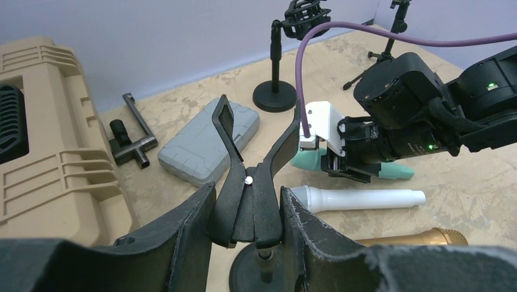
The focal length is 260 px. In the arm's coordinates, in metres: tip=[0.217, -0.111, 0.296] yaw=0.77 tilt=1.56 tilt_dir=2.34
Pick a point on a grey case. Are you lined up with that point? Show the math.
Grey case: at (192, 155)
Where the gripper would land if it went straight down: (248, 191)
Gap right in the picture: about -0.126 m
Gap up in the picture: about 0.224 m
Picture right, in the arm's axes = (cos(yaw), sin(yaw)) = (cos(0.77), sin(0.77)) = (0.718, 0.696)
Picture up, in the arm's axes = (-sin(yaw), cos(yaw)) = (-0.696, 0.718)
Move = gap right * picture right + gap up * picture up = -0.126 * (0.718, 0.696) + 0.224 * (-0.696, 0.718) = (-0.246, 0.073) m
New position = tip + move = (0.217, -0.111) + (-0.246, 0.073) = (-0.029, -0.038) m
Length of the move = sqrt((-0.246)^2 + 0.073^2) = 0.257 m
Lined up (within 0.02 m)? 0.257 >= 0.02, so no
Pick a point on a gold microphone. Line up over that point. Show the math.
Gold microphone: at (438, 236)
Where the gripper would land if it went straight down: (248, 191)
Gap right in the picture: about 0.255 m
Gap up in the picture: about 0.072 m, after correcting for the viewing angle (in raw pixels, the point is below the landing spot)
Picture right, in the arm's axes = (cos(yaw), sin(yaw)) = (cos(0.77), sin(0.77)) = (0.718, 0.696)
Picture up, in the arm's axes = (-sin(yaw), cos(yaw)) = (-0.696, 0.718)
Move = gap right * picture right + gap up * picture up = 0.255 * (0.718, 0.696) + 0.072 * (-0.696, 0.718) = (0.133, 0.229) m
New position = tip + move = (0.217, -0.111) + (0.133, 0.229) = (0.350, 0.118) m
Length of the move = sqrt(0.133^2 + 0.229^2) = 0.265 m
Lined up to begin with (within 0.02 m)? 0.265 >= 0.02, so no
